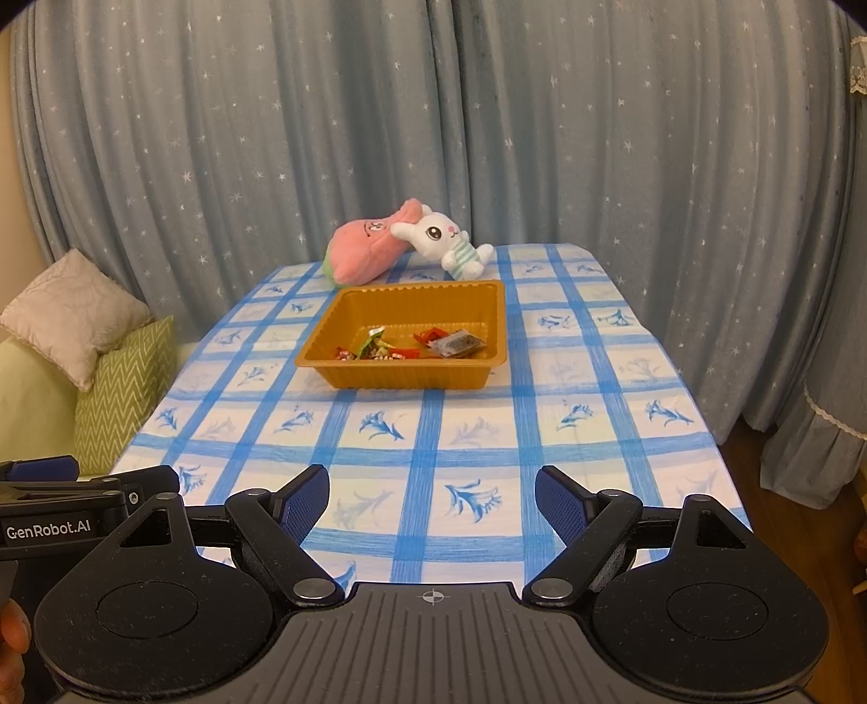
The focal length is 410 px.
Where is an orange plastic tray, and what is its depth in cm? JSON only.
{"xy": [407, 309], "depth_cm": 65.5}
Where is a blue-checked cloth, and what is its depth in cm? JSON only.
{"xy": [432, 473], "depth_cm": 42.1}
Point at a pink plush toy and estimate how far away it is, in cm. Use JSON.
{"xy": [362, 248], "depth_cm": 76.2}
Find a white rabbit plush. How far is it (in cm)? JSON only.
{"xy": [434, 235], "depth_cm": 72.2}
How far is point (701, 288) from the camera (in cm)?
103.0
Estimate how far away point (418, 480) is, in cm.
41.6
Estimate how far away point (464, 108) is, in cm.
79.8
